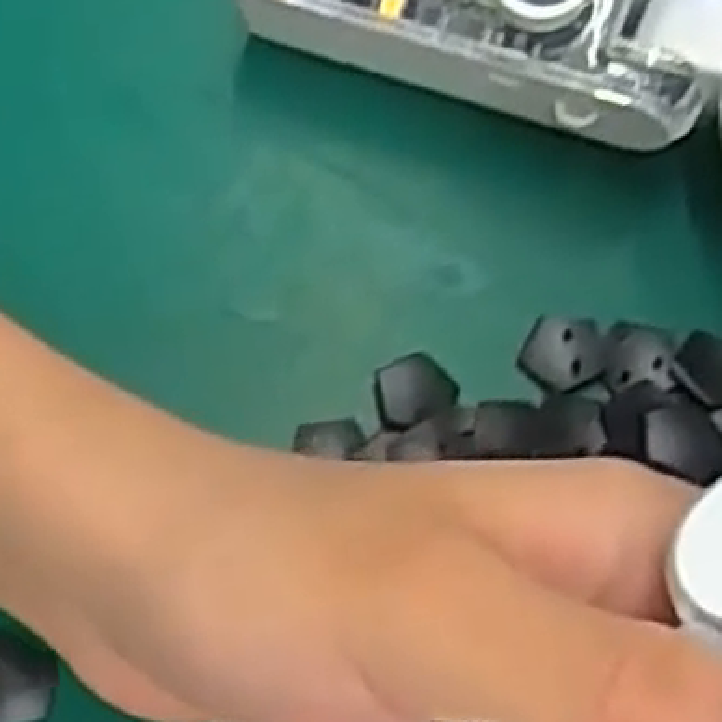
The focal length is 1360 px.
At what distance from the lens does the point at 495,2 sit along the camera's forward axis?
0.316m

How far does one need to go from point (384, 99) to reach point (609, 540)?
16.9cm

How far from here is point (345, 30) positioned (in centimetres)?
32.6

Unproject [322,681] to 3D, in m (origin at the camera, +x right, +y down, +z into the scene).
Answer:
(-0.005, 0.045, 0.187)

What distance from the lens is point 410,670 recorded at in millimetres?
182

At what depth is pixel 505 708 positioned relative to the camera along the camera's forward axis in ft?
0.584

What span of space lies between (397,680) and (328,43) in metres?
0.190

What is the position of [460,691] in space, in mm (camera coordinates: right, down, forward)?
(13, 44, 180)

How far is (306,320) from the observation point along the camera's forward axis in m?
0.329

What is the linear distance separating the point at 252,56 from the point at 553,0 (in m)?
0.080

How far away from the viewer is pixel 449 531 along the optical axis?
19.4 cm

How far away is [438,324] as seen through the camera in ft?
1.070

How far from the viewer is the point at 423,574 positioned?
0.186m

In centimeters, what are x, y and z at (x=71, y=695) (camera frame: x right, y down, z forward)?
(-6.2, 7.2, 28.5)

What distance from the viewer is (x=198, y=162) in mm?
343

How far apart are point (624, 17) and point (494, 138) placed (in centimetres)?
3.9
